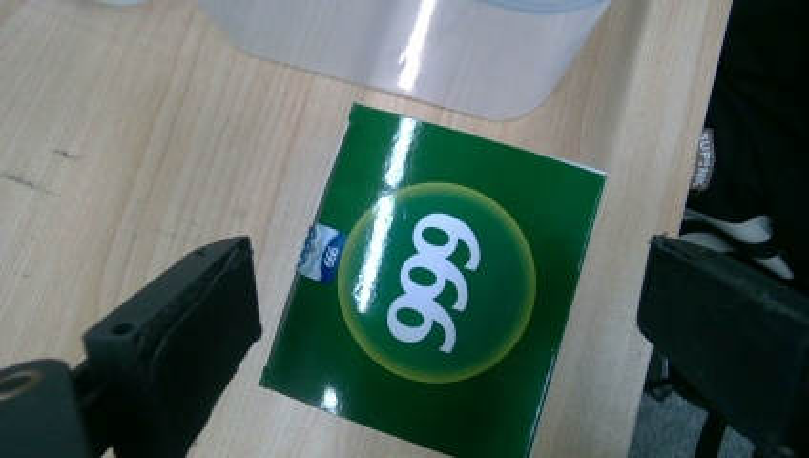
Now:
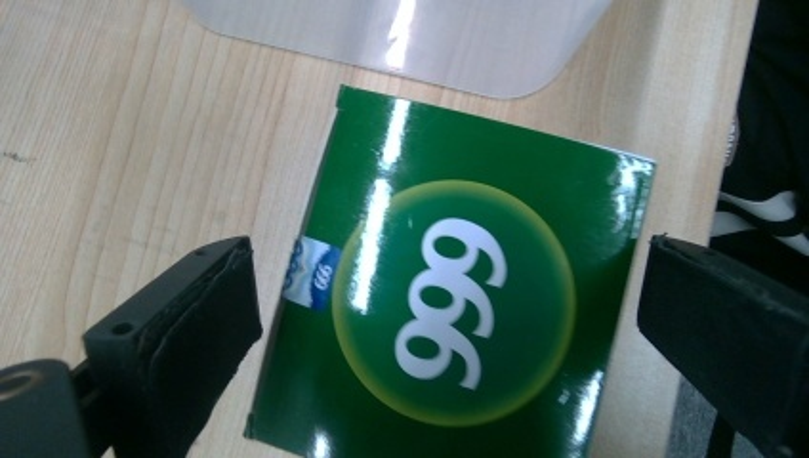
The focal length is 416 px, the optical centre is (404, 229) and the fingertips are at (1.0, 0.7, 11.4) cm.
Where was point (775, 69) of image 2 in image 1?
[747, 102]
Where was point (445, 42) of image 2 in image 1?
[447, 69]
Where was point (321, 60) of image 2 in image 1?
[337, 80]
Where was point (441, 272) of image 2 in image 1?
[427, 256]
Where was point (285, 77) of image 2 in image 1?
[304, 94]
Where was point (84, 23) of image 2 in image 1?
[133, 41]
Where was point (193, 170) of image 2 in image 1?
[220, 172]
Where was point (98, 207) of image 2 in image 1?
[134, 200]
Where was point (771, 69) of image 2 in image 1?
[743, 102]
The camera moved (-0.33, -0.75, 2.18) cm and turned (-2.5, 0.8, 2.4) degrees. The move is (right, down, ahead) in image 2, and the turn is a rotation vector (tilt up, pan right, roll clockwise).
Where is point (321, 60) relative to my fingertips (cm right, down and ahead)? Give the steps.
Same point in image 1: (337, 80)
Lens distortion: small
With the camera's turn undone = (337, 80) rotated by (2.5, -0.8, -2.4) degrees = (323, 62)
Shift in x = 323 − 321 = 2 px, too small to triangulate
Estimated depth ≈ 18.3 cm
Right of the camera = (x − centre x) × depth ÷ focal length = (321 − 404) × 18.3 ÷ 416 = -3.7 cm
Down from the camera = (y − centre y) × depth ÷ focal length = (60 − 229) × 18.3 ÷ 416 = -7.4 cm
Offset = (right, down, depth) − fingertips = (-3.7, -7.4, 18.3) − (1.0, 0.7, 11.4) = (-4.7, -8.1, 6.9) cm
Is that point where the fingertips would close? no
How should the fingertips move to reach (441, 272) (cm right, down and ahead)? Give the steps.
Same point in image 1: (427, 256)
Lens distortion: small
With the camera's turn undone = (427, 256) rotated by (2.5, -0.8, -2.4) degrees = (422, 237)
Shift in y = 237 − 272 = -35 px
Pixels from centre = 237 − 229 = 8 px
Depth = (focal length × move down − pixels from centre × move ahead) ÷ shift = (416 × (-0.75) − 8 × 2.18) ÷ (-35) = (-312 − 17.44) ÷ (-35) = -329.44 ÷ (-35) = 9.4 cm
Right of the camera = (x − centre x) × depth ÷ focal length = (441 − 404) × 9.4 ÷ 416 = 0.8 cm
Down from the camera = (y − centre y) × depth ÷ focal length = (272 − 229) × 9.4 ÷ 416 = 1.0 cm
Offset = (right, down, depth) − fingertips = (0.8, 1.0, 9.4) − (1.0, 0.7, 11.4) = (-0.2, 0.3, -2.0) cm
Is that point where the fingertips would close? yes
